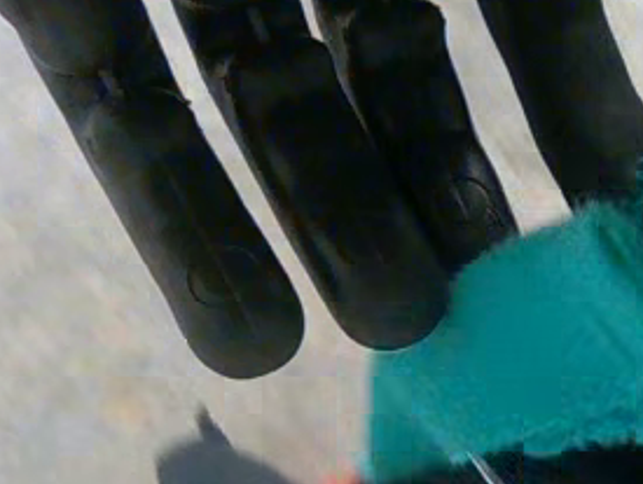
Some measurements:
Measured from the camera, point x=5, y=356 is 63.7 cm away.
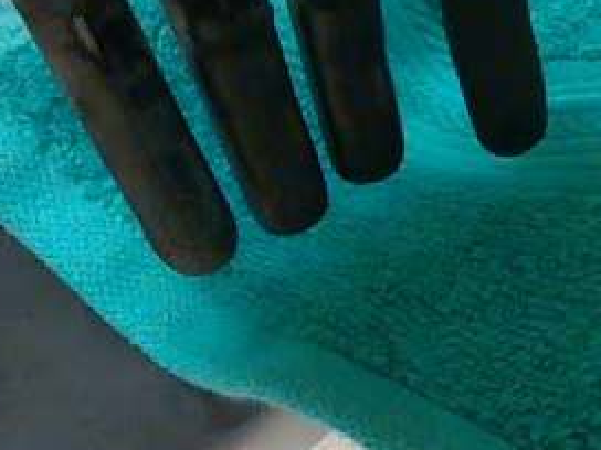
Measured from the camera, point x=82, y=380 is 18.0 cm away.
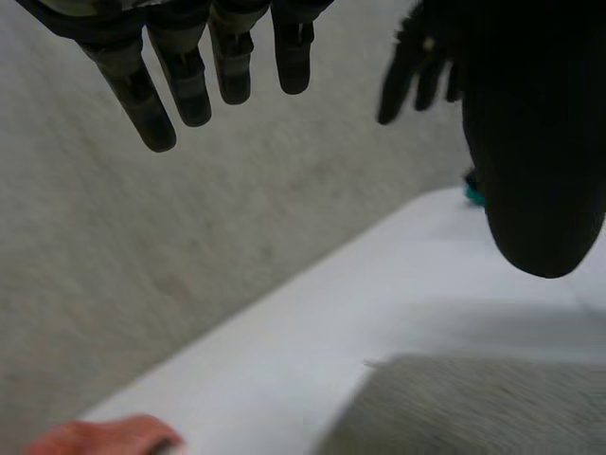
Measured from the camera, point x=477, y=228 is 54.2 cm away.
